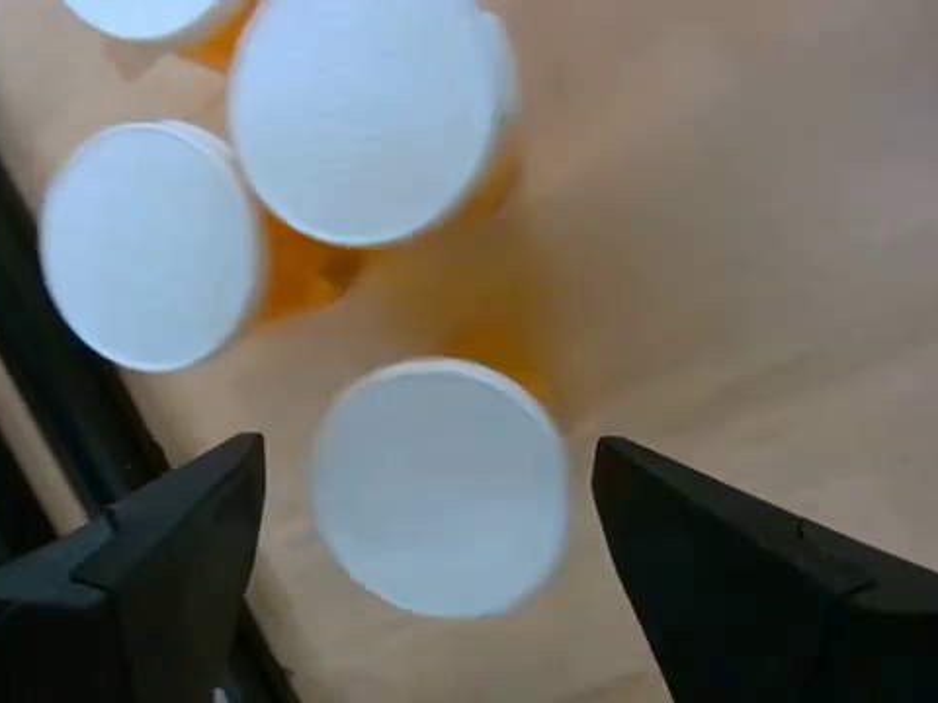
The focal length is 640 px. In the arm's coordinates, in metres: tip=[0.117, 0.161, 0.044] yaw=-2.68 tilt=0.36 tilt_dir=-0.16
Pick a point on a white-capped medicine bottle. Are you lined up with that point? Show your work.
White-capped medicine bottle: at (438, 485)
Going straight down, the gripper lands at: (443, 467)
Gap right in the image ≈ 0.000 m
Gap up in the image ≈ -0.001 m
Image right, in the arm's axes = (cos(yaw), sin(yaw)) = (cos(-2.68), sin(-2.68)) = (-0.895, -0.445)
Image up, in the arm's axes = (-sin(yaw), cos(yaw)) = (0.445, -0.895)
Move = gap right * image right + gap up * image up = 0.000 * (-0.895, -0.445) + (-0.001) * (0.445, -0.895) = (0.000, 0.001) m
Goal = tip + move = (0.117, 0.161) + (0.000, 0.001) = (0.117, 0.162) m
Distance to move = sqrt(0.000^2 + 0.001^2) = 0.001 m
Lined up (within 0.02 m)? 0.001 < 0.02, so yes
